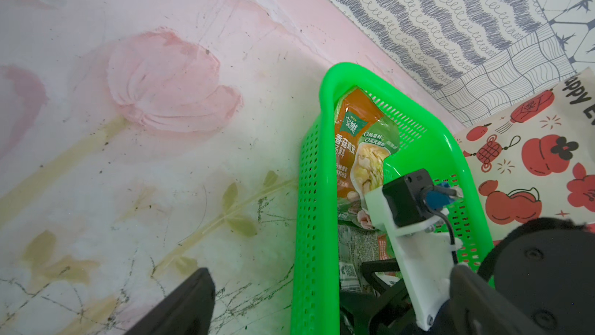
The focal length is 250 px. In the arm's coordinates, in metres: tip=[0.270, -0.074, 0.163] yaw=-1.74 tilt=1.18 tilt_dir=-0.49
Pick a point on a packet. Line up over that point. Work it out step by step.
Packet: pixel (367, 136)
Where the gripper would land: (216, 301)
Error right in the image ~ 0.129 m
Error up in the image ~ 0.173 m
Image right, in the arm's axes = (cos(yaw), sin(yaw)) = (cos(-1.74), sin(-1.74)) = (-0.168, -0.986)
Image up, in the arm's axes = (-sin(yaw), cos(yaw)) = (0.986, -0.168)
Move = error right * image right + error up * image up = 0.129 * (-0.168, -0.986) + 0.173 * (0.986, -0.168) = (0.149, -0.156) m
Goal = tip + move = (0.270, -0.074) + (0.149, -0.156) = (0.419, -0.230) m
Distance to move = sqrt(0.149**2 + (-0.156)**2) = 0.216 m
Lined up to begin with (within 0.02 m)? 0.216 >= 0.02, so no
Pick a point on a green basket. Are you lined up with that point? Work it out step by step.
Green basket: pixel (430, 150)
Where the gripper would land: (216, 301)
Error right in the image ~ 0.239 m
Error up in the image ~ 0.185 m
Image right, in the arm's axes = (cos(yaw), sin(yaw)) = (cos(-1.74), sin(-1.74)) = (-0.168, -0.986)
Image up, in the arm's axes = (-sin(yaw), cos(yaw)) = (0.986, -0.168)
Move = error right * image right + error up * image up = 0.239 * (-0.168, -0.986) + 0.185 * (0.986, -0.168) = (0.142, -0.267) m
Goal = tip + move = (0.270, -0.074) + (0.142, -0.267) = (0.412, -0.341) m
Distance to move = sqrt(0.142**2 + (-0.267)**2) = 0.302 m
Lined up (within 0.02 m)? 0.302 >= 0.02, so no
